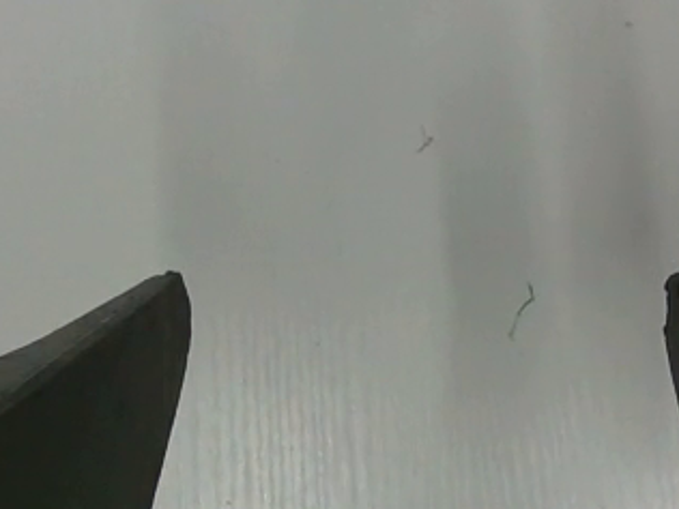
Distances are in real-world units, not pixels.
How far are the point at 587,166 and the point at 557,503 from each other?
98 mm

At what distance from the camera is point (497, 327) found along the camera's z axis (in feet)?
0.812

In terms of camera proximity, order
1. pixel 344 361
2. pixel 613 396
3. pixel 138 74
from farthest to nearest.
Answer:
pixel 138 74, pixel 344 361, pixel 613 396

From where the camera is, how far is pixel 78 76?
0.286 m

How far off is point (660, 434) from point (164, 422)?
0.500ft

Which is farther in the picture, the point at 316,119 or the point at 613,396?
the point at 316,119

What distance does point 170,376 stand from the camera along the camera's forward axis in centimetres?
14.5

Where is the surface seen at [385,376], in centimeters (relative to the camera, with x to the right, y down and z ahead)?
(1.4, 3.6, 25.5)

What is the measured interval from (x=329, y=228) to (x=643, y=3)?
11.8cm

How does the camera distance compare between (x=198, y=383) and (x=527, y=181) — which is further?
(x=198, y=383)

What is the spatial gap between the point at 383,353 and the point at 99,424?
0.147m

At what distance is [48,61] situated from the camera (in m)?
0.289

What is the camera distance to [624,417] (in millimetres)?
237

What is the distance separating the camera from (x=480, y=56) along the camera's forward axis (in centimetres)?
25.3

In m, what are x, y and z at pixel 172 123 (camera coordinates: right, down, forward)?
(-0.053, -0.043, 0.277)

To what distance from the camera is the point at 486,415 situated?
247 millimetres

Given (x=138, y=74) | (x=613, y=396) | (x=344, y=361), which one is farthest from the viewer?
(x=138, y=74)

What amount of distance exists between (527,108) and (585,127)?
0.061 feet

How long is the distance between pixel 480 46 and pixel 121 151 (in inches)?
4.77

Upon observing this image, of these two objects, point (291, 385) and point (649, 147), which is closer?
point (649, 147)

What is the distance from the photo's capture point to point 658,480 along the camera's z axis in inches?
9.20

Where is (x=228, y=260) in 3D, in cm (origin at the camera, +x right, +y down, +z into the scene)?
(-3.4, 0.2, 26.9)

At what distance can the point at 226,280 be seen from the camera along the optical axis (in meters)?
0.269
